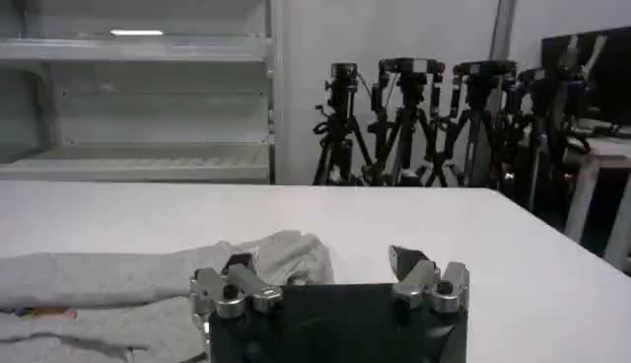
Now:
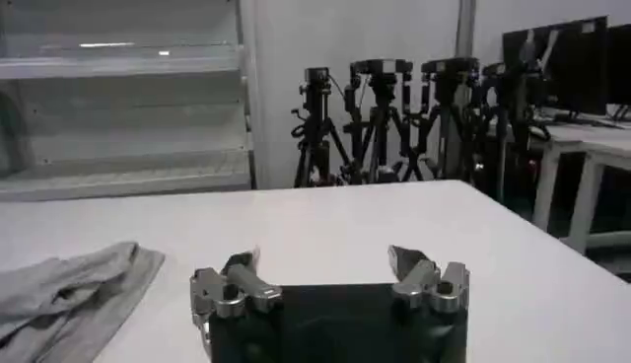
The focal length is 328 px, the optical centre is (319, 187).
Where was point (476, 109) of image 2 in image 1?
[510, 116]
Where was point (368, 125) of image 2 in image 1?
[393, 126]
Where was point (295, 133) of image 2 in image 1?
[317, 130]
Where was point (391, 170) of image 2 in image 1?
[415, 174]
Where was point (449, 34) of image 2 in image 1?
[484, 36]
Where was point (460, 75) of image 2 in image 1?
[496, 79]
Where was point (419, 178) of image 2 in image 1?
[443, 184]
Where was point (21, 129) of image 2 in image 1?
[49, 110]
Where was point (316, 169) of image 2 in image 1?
[337, 168]
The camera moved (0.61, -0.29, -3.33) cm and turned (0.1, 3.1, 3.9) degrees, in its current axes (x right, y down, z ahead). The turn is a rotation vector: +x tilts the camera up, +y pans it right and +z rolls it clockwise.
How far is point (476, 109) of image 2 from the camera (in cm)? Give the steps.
In image 1: (510, 116)
Lens distortion: small
With the camera's turn undone = (510, 116) rotated by (-0.1, -3.1, -3.9) degrees = (482, 107)
Disparity in x = 482 - 476 = 6 px, too small to triangulate
Depth by eye ≈ 132.3 cm
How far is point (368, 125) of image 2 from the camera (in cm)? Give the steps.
In image 1: (393, 126)
Lens distortion: small
With the camera's turn undone = (393, 126) rotated by (-0.1, -3.1, -3.9) degrees = (370, 123)
Disparity in x = 370 - 368 = 2 px, too small to triangulate
Depth by eye ≈ 124.8 cm
